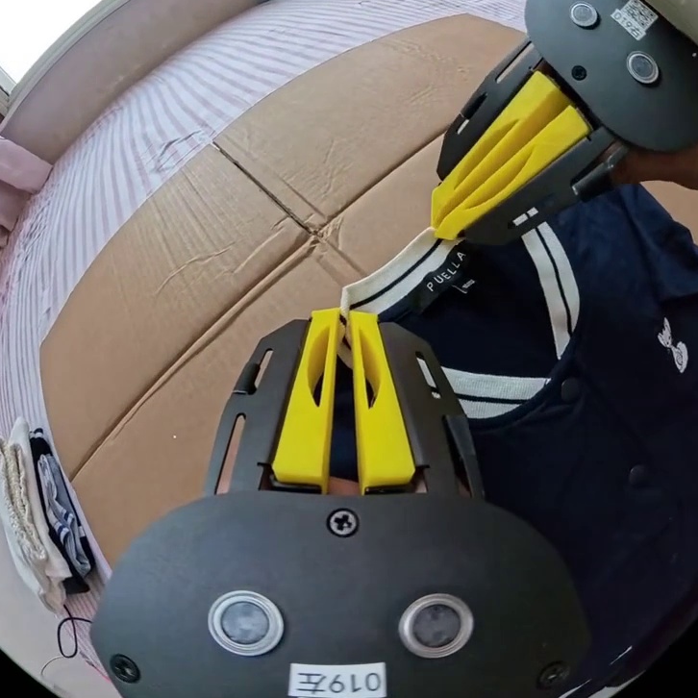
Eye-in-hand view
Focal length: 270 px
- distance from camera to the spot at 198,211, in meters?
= 0.284
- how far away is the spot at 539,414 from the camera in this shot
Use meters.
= 0.178
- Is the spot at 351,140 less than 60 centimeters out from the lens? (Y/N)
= Y
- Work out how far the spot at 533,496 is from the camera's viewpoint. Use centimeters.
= 17.0
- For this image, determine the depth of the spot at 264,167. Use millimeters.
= 277
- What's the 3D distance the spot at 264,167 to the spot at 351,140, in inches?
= 4.4
